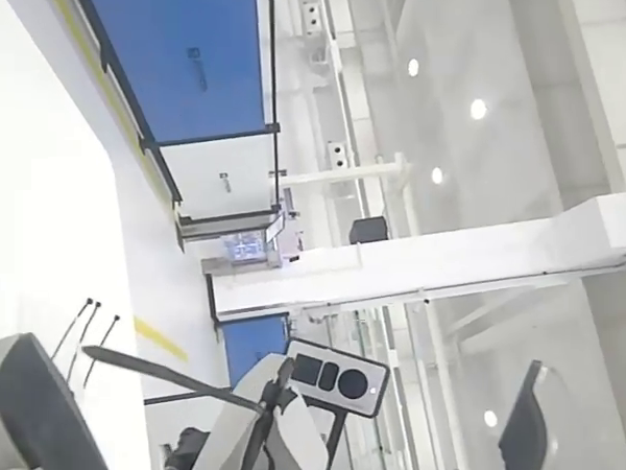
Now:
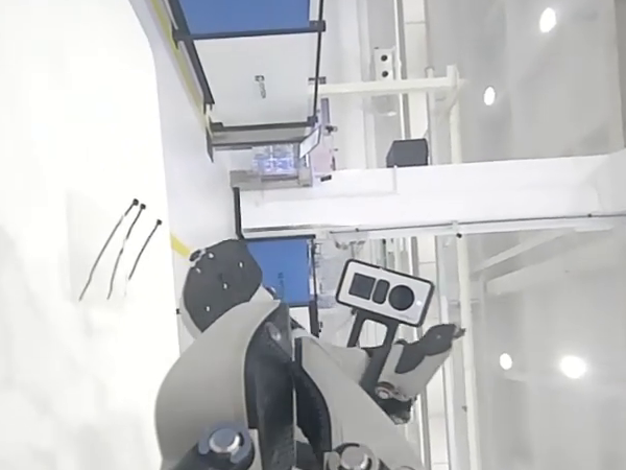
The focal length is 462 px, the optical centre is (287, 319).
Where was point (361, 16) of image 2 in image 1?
[313, 117]
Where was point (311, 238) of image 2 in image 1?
[285, 316]
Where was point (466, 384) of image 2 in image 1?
[455, 446]
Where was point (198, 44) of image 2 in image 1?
[164, 150]
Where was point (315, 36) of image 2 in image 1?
[271, 136]
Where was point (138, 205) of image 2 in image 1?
[93, 304]
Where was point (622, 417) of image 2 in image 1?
[615, 468]
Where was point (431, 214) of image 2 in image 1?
[397, 284]
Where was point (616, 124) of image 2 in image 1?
[553, 191]
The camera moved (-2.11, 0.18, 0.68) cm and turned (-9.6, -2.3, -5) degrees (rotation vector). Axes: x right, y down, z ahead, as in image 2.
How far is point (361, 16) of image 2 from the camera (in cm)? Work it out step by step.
Match in image 1: (313, 117)
Lens distortion: small
Corrected for the turn = (313, 117) rotated by (9.6, 2.3, 5) degrees = (358, 20)
Disparity in y = 20 − 16 = 4 px, too small to triangulate
Depth by eye ≈ 434.2 cm
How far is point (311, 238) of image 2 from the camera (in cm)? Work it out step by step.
Match in image 1: (285, 316)
Lens distortion: small
Corrected for the turn = (285, 316) rotated by (9.6, 2.3, 5) degrees = (307, 238)
Disparity in x = 307 − 311 = -4 px, too small to triangulate
Depth by eye ≈ 380.6 cm
